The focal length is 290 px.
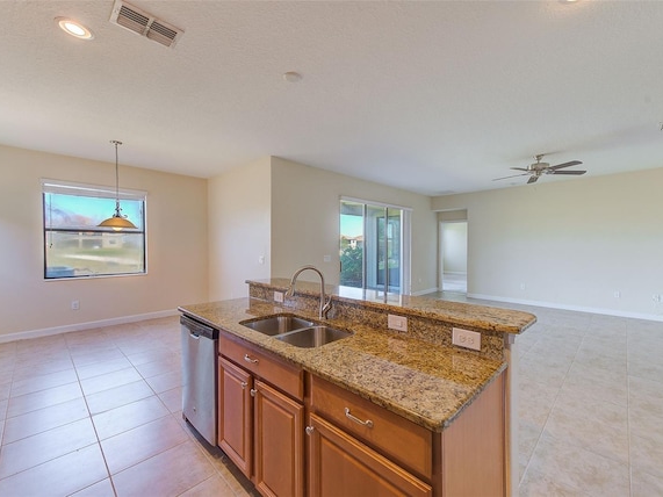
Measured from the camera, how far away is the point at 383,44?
191cm

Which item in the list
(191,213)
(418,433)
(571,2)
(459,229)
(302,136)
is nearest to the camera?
(418,433)

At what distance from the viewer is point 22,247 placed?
13.8 ft

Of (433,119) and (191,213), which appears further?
(191,213)

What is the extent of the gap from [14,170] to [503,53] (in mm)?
5915

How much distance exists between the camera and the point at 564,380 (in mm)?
2816

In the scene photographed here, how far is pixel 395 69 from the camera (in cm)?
217

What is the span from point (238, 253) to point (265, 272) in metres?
0.87

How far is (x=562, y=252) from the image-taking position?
581cm

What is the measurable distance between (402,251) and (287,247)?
353 cm

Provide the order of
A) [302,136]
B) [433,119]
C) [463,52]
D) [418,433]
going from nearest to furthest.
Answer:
[418,433] < [463,52] < [433,119] < [302,136]

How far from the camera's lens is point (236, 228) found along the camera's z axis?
5067mm

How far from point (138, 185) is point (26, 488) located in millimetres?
4415

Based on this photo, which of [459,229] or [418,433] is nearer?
[418,433]

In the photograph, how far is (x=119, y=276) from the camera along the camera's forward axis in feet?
16.2

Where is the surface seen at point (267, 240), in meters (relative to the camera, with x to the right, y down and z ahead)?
(-0.93, -0.11, 4.35)

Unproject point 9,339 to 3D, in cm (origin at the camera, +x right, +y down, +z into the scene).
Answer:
(-436, 124, 412)

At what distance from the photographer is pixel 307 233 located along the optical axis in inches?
189

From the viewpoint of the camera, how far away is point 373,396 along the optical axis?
99 centimetres

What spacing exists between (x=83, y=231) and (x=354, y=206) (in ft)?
14.9

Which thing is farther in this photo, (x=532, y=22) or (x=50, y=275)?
(x=50, y=275)

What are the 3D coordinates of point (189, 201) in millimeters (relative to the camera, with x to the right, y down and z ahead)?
(-2679, -894, 5638)

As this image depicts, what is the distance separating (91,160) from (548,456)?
6.50m
